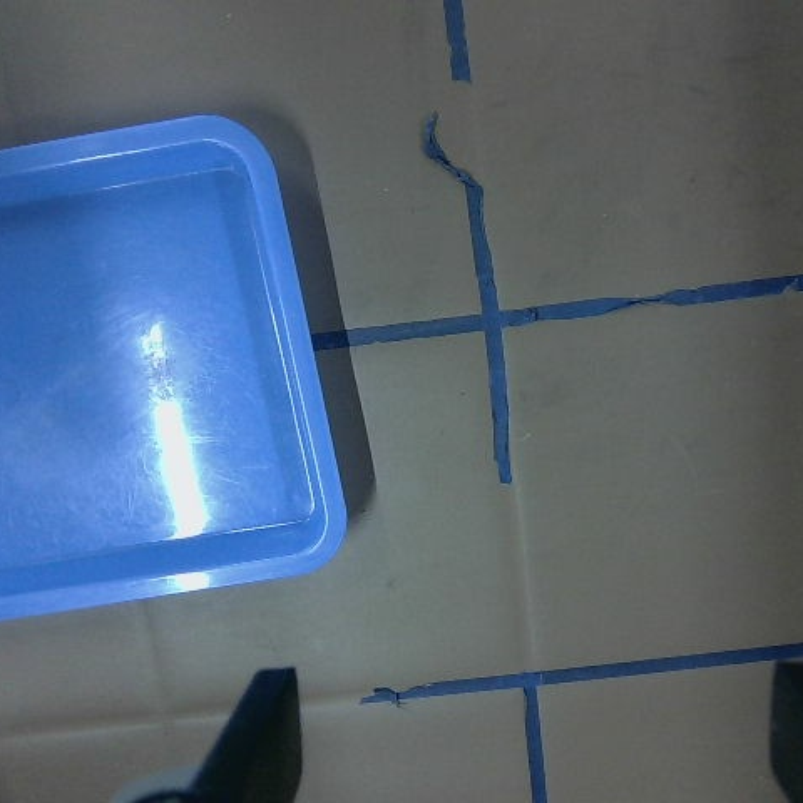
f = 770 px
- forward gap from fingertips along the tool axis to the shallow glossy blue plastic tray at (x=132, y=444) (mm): 317
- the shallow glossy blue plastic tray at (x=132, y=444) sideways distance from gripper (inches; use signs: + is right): -8.8
